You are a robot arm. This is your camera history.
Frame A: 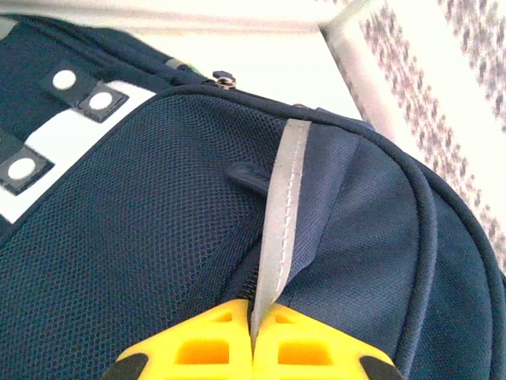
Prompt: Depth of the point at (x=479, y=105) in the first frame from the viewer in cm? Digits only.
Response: 56.6

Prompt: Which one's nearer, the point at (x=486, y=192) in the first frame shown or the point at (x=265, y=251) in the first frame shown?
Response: point at (x=265, y=251) in the first frame shown

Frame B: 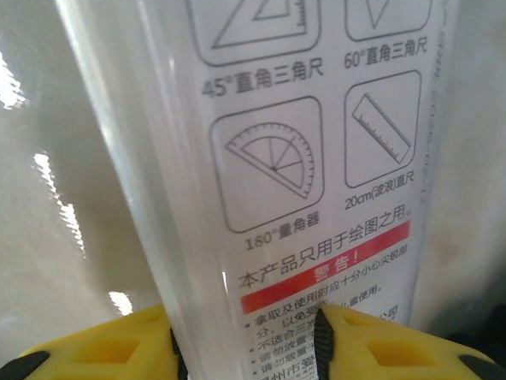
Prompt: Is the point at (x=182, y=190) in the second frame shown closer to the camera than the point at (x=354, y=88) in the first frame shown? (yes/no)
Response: yes

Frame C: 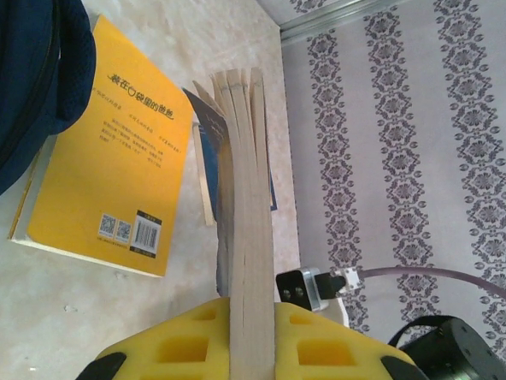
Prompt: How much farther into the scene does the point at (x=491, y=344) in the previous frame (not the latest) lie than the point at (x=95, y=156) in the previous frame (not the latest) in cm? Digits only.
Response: 7.2

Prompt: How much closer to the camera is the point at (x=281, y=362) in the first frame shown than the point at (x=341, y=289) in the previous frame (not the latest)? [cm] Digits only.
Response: 3.4

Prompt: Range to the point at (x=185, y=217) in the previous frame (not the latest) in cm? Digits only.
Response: 8.0

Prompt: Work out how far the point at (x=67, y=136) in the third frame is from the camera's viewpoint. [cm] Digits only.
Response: 25.8

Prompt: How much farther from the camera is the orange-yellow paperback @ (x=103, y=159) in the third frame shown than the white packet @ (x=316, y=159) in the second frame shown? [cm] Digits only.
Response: 19.7

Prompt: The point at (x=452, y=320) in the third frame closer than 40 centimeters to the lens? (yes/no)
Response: yes

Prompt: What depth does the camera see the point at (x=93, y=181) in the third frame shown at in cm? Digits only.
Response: 27.3

